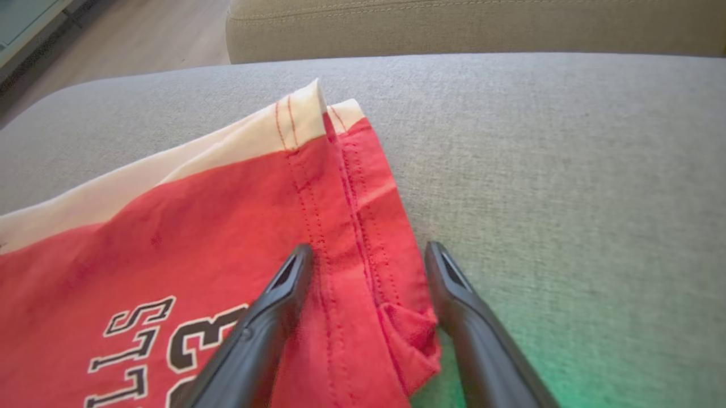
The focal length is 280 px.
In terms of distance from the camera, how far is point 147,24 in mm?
1626

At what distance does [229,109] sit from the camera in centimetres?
19.4

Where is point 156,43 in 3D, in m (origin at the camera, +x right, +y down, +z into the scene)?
(-1.127, -1.001, 1.472)

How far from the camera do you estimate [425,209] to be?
104 millimetres

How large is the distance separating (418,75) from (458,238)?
10.0cm

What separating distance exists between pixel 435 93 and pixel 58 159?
0.354 metres

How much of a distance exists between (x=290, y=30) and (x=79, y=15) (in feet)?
6.902

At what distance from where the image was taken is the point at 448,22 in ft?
0.906

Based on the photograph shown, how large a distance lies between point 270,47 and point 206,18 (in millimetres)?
1455

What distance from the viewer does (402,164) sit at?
11.8 cm

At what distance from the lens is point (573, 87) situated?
0.376 feet

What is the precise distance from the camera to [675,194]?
8.3 centimetres

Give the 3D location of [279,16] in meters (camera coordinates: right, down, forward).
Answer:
(-0.108, -0.271, 0.353)

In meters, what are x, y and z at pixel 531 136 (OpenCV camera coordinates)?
(0.064, -0.035, 0.106)

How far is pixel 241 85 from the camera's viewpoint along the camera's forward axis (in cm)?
20.4

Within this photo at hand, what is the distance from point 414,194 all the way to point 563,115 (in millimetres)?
66

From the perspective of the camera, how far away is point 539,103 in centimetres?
11.4

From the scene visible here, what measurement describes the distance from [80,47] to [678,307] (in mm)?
2435
